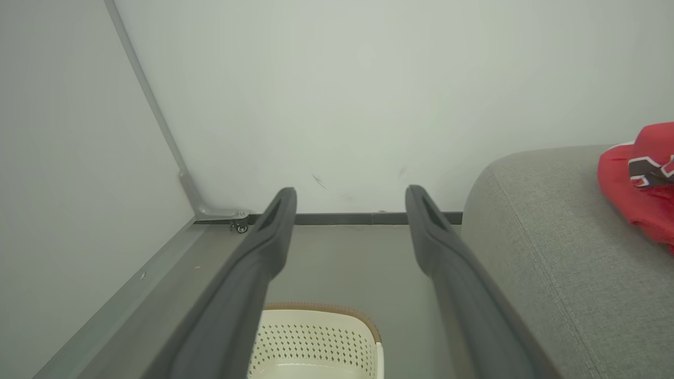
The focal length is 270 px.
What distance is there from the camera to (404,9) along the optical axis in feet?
2.063

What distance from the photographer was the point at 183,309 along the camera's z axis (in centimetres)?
75.4

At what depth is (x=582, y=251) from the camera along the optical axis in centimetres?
27.6

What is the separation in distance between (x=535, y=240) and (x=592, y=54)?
54.3 centimetres

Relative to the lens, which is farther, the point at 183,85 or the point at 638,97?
the point at 183,85

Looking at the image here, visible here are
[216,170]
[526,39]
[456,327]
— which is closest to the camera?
[456,327]

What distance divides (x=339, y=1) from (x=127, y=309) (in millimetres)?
998

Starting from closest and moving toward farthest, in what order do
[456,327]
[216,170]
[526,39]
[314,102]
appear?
[456,327] < [526,39] < [314,102] < [216,170]

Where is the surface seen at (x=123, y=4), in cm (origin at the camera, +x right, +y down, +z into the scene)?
(-58.3, -50.7, 75.6)

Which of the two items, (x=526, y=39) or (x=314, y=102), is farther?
(x=314, y=102)

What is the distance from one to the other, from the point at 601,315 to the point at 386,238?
2.217 ft

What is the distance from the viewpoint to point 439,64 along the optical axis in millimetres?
669

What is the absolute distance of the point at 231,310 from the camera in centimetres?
6.6

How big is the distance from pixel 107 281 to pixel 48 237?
18.6cm

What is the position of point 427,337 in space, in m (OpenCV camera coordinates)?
(0.203, 0.332, 0.593)

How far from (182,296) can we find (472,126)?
957mm

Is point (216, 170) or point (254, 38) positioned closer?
point (254, 38)

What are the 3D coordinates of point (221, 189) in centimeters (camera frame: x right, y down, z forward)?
(-42.2, 0.0, 101.1)

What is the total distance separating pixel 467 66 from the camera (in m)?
0.659

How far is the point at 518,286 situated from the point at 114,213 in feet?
3.147

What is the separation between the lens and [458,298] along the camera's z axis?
0.069 m

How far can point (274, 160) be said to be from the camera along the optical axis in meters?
0.904

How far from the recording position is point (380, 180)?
863 millimetres
